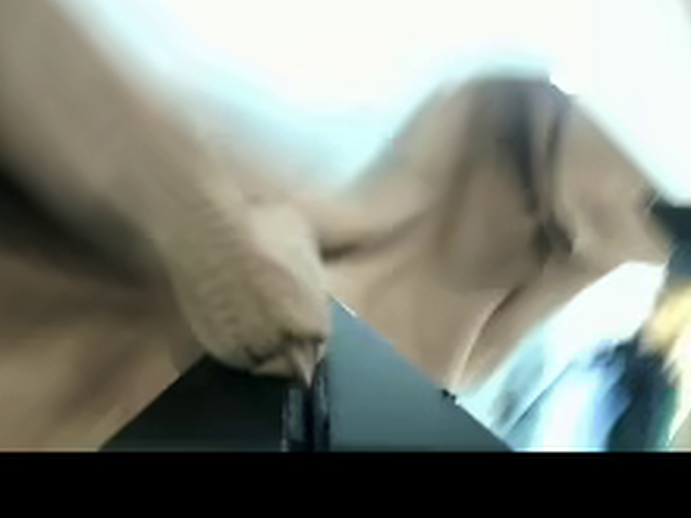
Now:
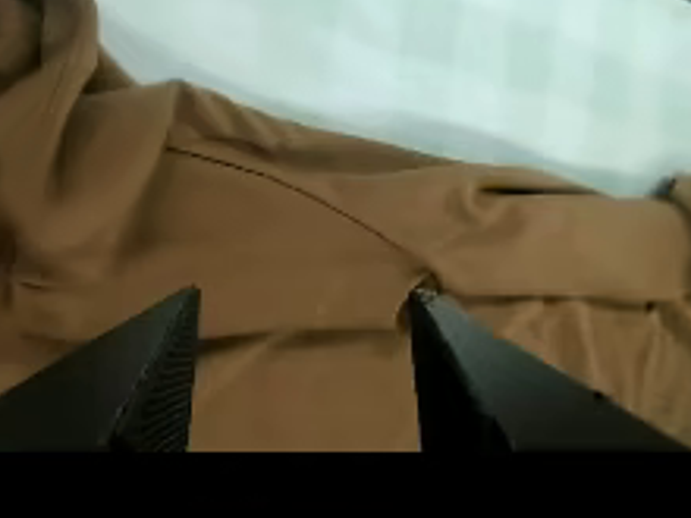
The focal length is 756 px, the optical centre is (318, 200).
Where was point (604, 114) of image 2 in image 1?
out of view
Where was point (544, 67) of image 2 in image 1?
out of view
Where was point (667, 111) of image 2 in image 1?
out of view
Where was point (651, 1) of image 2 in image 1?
out of view
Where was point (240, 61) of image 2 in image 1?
out of view
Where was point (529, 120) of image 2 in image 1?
out of view
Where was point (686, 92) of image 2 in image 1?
out of view
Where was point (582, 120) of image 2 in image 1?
out of view
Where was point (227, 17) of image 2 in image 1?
out of view
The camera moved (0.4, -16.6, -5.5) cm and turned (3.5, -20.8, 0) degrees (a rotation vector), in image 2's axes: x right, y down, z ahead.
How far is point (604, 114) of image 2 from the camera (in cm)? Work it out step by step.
Same point in image 1: out of view, so can't triangulate
Depth by eye ≈ 45.7 cm
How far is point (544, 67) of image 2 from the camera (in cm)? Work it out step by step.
Same point in image 1: out of view, so can't triangulate
Depth by eye ≈ 42.5 cm
